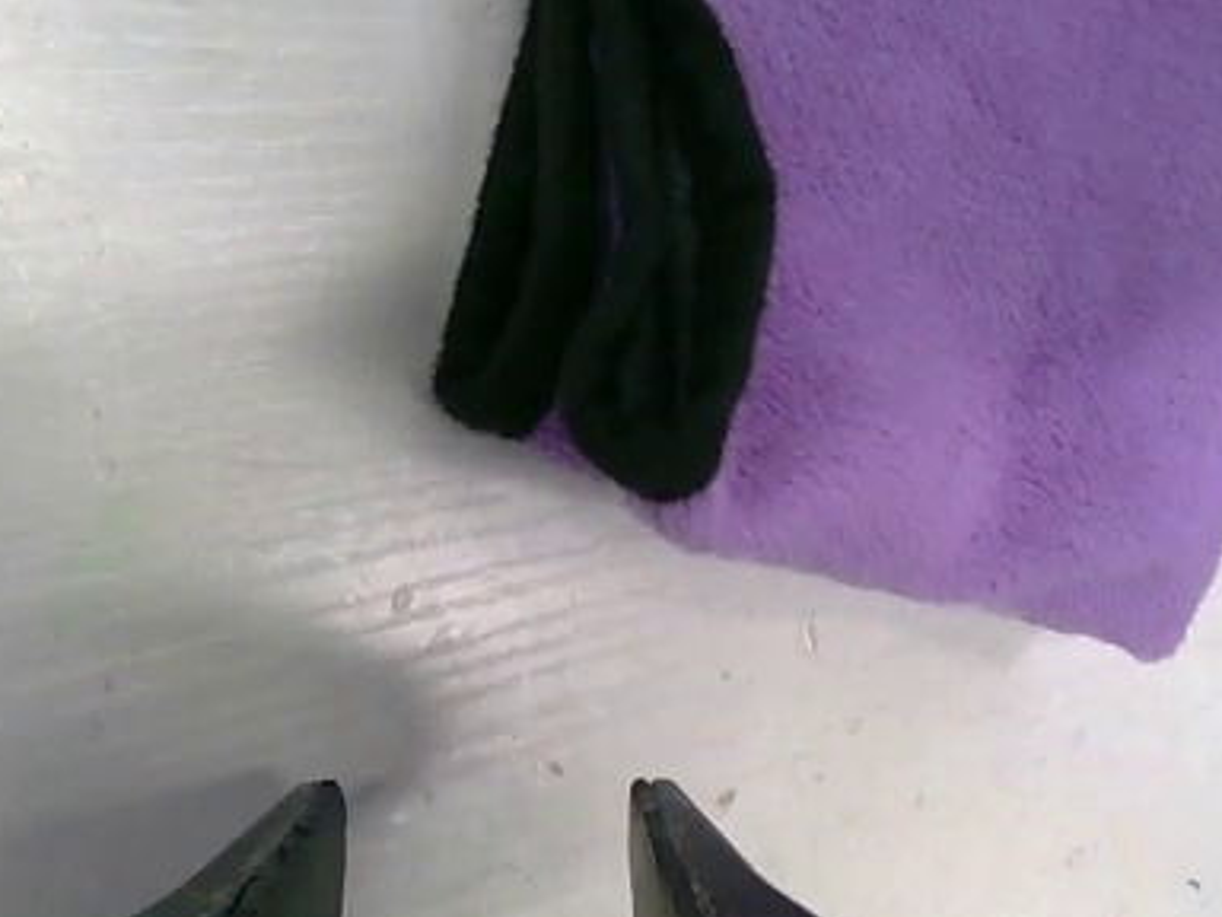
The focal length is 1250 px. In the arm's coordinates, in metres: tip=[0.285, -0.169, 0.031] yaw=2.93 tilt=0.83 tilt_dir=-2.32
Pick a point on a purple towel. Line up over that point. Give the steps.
Purple towel: at (1058, 81)
Going straight down, the gripper lands at: (416, 752)
Gap right in the image ≈ 0.089 m
Gap up in the image ≈ 0.092 m
Image right, in the arm's axes = (cos(yaw), sin(yaw)) = (cos(2.93), sin(2.93)) = (-0.978, 0.210)
Image up, in the arm's axes = (-sin(yaw), cos(yaw)) = (-0.210, -0.978)
Move = gap right * image right + gap up * image up = 0.089 * (-0.978, 0.210) + 0.092 * (-0.210, -0.978) = (-0.106, -0.071) m
Target = tip + move = (0.285, -0.169) + (-0.106, -0.071) = (0.179, -0.240) m
Length of the move = sqrt((-0.106)^2 + (-0.071)^2) = 0.128 m
Lined up before the move (within 0.02 m)? 0.128 >= 0.02, so no
